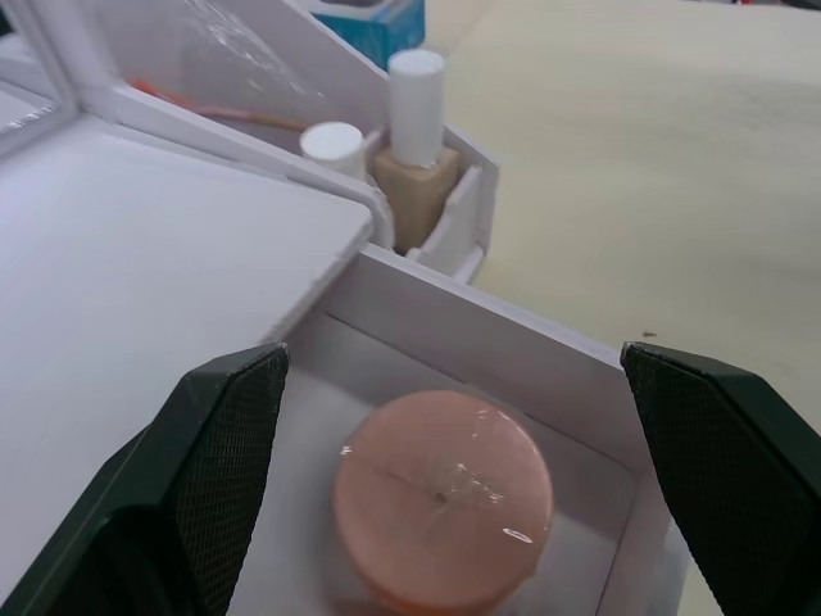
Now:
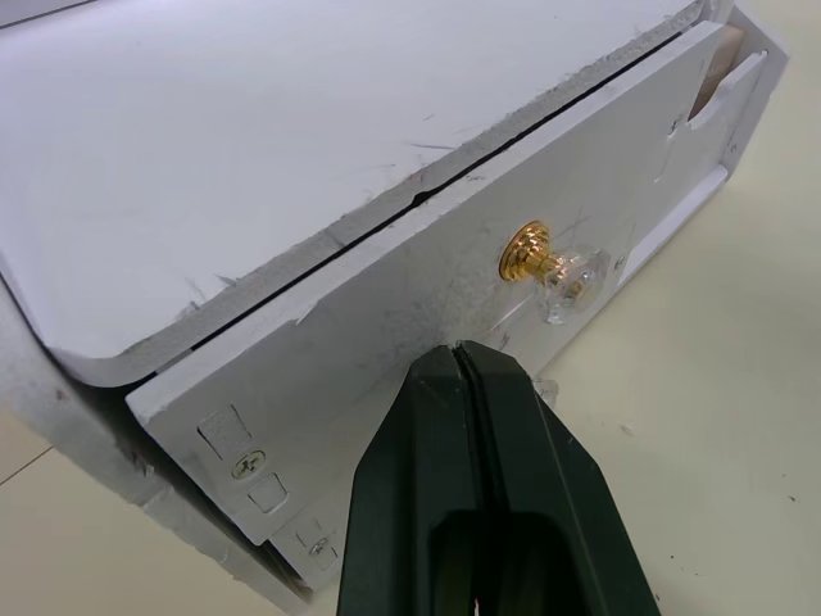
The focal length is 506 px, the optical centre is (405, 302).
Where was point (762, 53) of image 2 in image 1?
[477, 167]
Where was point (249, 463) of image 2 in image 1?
out of view
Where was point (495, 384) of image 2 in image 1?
on the gripper
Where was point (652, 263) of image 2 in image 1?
hidden
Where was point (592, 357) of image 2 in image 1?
hidden
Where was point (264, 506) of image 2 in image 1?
out of view
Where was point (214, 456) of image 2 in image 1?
out of view
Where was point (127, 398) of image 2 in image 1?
out of view
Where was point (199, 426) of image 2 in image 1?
out of view
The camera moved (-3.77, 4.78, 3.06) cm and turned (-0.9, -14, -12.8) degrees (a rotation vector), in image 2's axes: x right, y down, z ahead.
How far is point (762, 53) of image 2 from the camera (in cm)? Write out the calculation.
In image 1: (477, 167)
Lens distortion: too large to triangulate
Depth ≈ 20.9 cm
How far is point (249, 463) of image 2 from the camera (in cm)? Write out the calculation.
In image 1: out of view, so can't triangulate
Depth ≈ 7.4 cm
